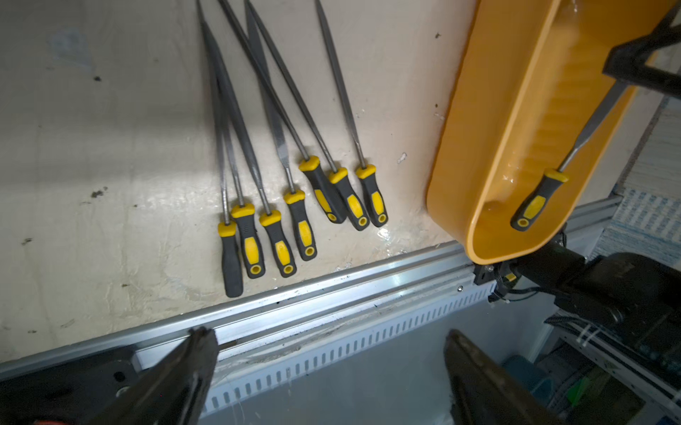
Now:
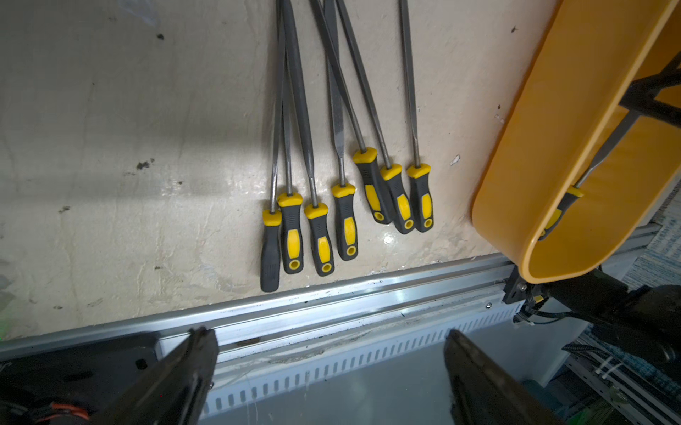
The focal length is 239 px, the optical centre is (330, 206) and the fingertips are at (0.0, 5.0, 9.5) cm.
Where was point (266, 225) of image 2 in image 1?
[222, 236]
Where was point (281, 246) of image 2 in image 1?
[241, 253]
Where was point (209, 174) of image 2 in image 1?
[162, 195]
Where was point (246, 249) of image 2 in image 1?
[209, 260]
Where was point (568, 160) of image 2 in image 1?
[491, 150]
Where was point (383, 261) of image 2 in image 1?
[347, 258]
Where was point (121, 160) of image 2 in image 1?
[75, 191]
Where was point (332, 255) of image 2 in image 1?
[293, 257]
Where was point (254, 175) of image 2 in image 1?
[206, 191]
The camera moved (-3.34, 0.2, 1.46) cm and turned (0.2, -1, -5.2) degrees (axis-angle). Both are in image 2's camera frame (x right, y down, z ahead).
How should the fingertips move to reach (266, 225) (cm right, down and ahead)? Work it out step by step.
Match in image 1: (222, 236)
Lens distortion: small
Without the rotation = (222, 236) rotated by (-0.2, 1, 5.2) degrees = (225, 227)
Disparity in x = 225 - 266 = -41 px
Pixels from centre = 225 - 330 = -105 px
Depth = (focal length × move right - pixels from centre × move ahead) / disparity = (239 × (-3.34) - (-105) × 1.46) / (-41) = (-798.26 - (-153.3)) / (-41) = -644.96 / (-41) = 15.7 cm
Right of the camera ≈ -4.3 cm
Down from the camera ≈ 1.1 cm
From the fingertips = (right, down, depth) - fingertips = (-4.3, 1.1, 15.7) - (0.0, 5.0, 9.5) = (-4.3, -3.9, 6.2) cm
Would closing now pinch that exact spot? no
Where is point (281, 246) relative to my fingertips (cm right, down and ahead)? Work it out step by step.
Match in image 1: (241, 253)
Lens distortion: small
Without the rotation = (241, 253) rotated by (-0.2, 1, 5.2) degrees = (242, 246)
Disparity in x = 242 - 281 = -39 px
Pixels from centre = 242 - 330 = -88 px
Depth = (focal length × move right - pixels from centre × move ahead) / disparity = (239 × (-3.34) - (-88) × 1.46) / (-39) = (-798.26 - (-128.48)) / (-39) = -669.78 / (-39) = 17.2 cm
Right of the camera ≈ -3.5 cm
Down from the camera ≈ 2.7 cm
From the fingertips = (right, down, depth) - fingertips = (-3.5, 2.7, 17.2) - (0.0, 5.0, 9.5) = (-3.5, -2.3, 7.7) cm
Would closing now pinch that exact spot? no
